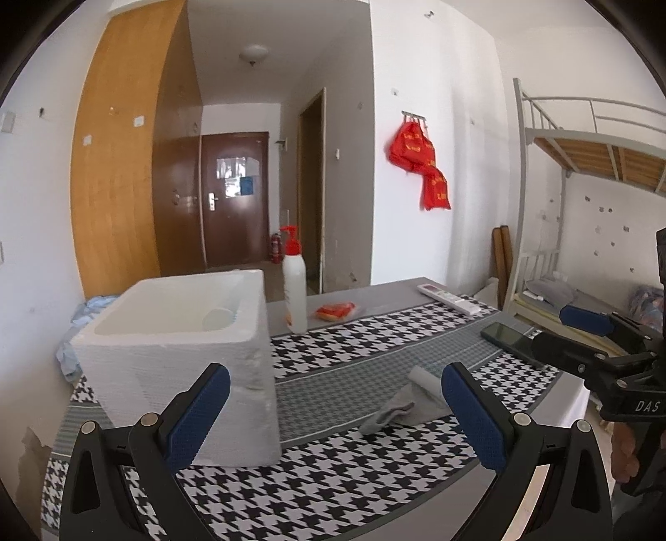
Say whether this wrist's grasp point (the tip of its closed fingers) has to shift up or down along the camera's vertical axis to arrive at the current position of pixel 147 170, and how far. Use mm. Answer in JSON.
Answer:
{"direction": "up", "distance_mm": 658}

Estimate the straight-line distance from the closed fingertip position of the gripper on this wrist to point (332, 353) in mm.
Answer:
296

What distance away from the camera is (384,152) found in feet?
4.484

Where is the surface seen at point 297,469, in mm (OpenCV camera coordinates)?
(-39, 184, 214)

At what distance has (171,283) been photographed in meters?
0.278

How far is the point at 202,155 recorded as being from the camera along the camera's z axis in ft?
9.719

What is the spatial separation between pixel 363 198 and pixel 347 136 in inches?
20.84

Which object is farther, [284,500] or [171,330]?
[171,330]

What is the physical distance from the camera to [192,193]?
2.490 m

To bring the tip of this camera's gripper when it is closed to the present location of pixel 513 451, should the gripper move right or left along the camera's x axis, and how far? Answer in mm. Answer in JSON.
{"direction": "right", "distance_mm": 52}

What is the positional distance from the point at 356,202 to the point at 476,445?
1.700 metres

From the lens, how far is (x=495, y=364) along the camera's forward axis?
361 mm

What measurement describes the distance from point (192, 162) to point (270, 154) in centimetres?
133.1

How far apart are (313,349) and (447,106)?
195.7cm

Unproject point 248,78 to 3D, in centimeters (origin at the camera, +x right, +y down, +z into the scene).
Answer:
(-102.5, -250.7, 213.7)

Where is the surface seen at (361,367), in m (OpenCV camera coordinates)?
(0.040, 0.120, 0.380)

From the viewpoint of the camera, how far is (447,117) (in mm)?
1437

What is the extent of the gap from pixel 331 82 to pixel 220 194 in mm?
2354

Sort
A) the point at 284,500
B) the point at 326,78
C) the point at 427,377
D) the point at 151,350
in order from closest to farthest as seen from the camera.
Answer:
the point at 151,350, the point at 284,500, the point at 427,377, the point at 326,78

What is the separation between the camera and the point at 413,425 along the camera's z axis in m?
0.266

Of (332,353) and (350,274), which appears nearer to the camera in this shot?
(332,353)

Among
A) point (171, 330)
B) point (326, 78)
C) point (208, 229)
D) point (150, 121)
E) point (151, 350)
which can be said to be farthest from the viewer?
point (208, 229)

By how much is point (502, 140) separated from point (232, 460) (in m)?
2.770

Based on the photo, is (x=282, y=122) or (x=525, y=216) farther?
(x=282, y=122)

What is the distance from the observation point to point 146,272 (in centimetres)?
114.1

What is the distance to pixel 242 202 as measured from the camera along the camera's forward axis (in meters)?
3.463

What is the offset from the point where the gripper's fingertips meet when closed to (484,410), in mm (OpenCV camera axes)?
(52, 7, -60)
